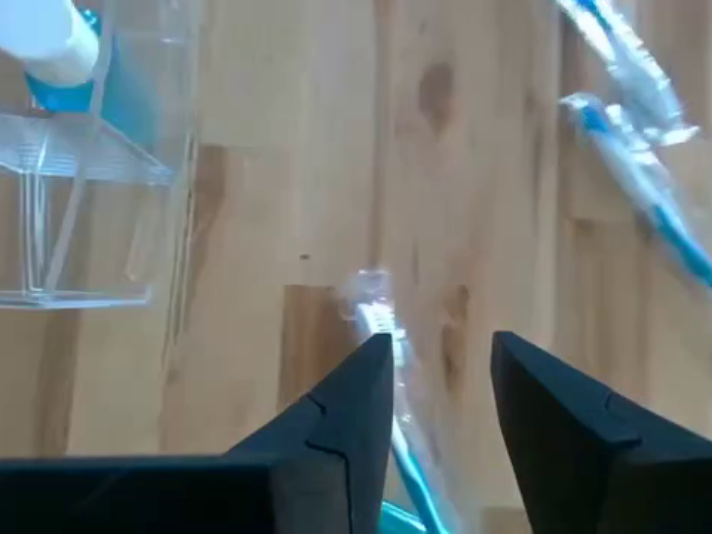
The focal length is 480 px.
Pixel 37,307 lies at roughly 223 mm from the camera.
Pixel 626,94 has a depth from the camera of 237 mm.
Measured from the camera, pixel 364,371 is 82 mm away.
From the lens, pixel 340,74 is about 236 mm away.
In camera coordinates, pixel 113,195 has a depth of 228 mm.
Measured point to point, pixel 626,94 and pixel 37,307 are 300 mm apart.
